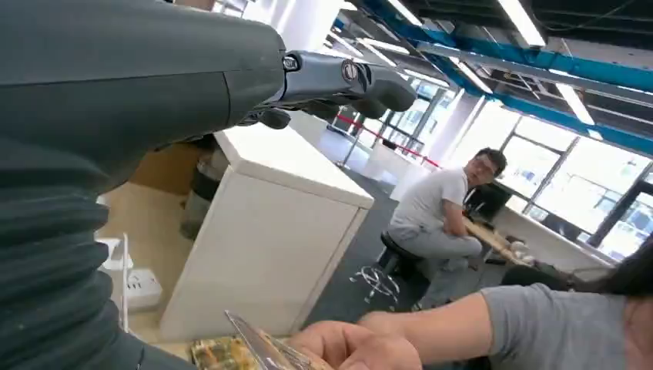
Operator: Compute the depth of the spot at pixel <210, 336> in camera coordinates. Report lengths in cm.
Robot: 41.4 cm.
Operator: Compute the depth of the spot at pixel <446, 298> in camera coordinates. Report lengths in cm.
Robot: 217.1 cm.
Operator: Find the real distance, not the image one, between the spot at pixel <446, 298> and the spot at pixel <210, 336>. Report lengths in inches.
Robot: 81.1 in.
